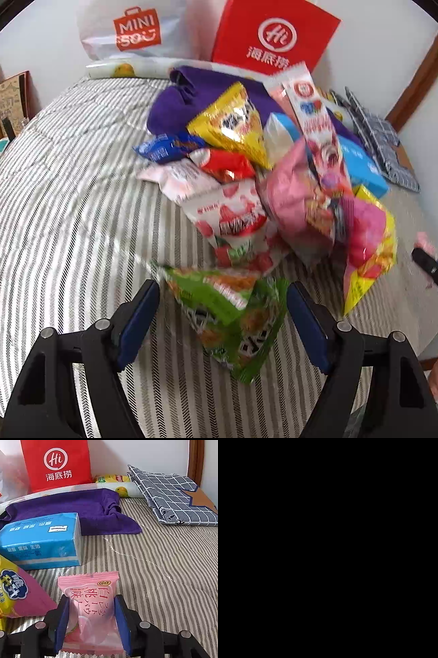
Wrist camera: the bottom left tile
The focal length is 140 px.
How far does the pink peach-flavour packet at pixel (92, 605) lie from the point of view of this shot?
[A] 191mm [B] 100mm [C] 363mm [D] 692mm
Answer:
[B] 100mm
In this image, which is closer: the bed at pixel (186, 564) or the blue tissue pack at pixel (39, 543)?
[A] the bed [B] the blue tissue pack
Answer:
[B] the blue tissue pack
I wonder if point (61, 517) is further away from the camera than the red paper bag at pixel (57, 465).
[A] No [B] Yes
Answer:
[A] No
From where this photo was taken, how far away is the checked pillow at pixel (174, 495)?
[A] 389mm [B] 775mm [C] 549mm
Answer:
[A] 389mm
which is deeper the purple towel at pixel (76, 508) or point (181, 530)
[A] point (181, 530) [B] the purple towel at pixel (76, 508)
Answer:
[B] the purple towel at pixel (76, 508)
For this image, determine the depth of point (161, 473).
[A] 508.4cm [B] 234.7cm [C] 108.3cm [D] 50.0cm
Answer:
[D] 50.0cm
